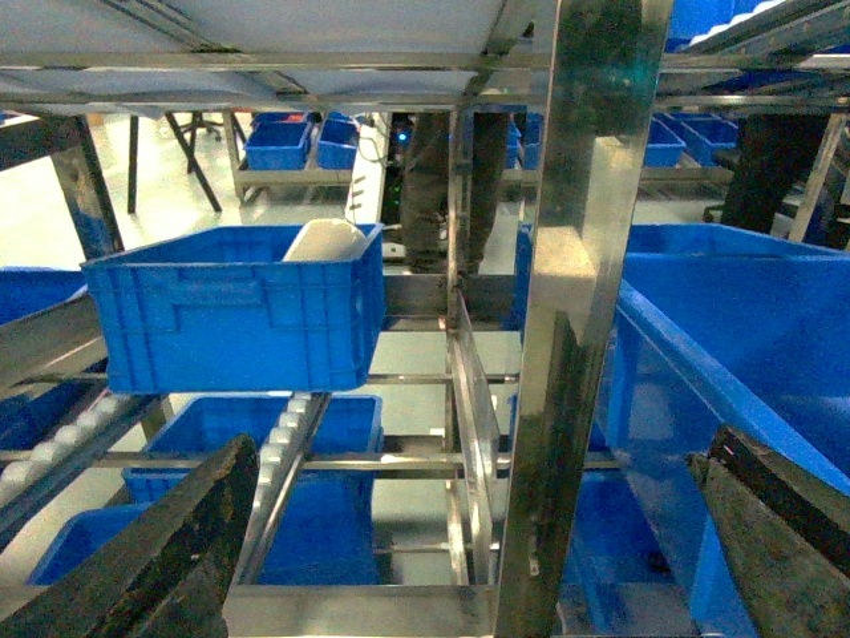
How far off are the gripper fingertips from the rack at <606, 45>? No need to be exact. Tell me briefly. Right now, the rack at <606, 45> is 0.15m from the gripper tips.
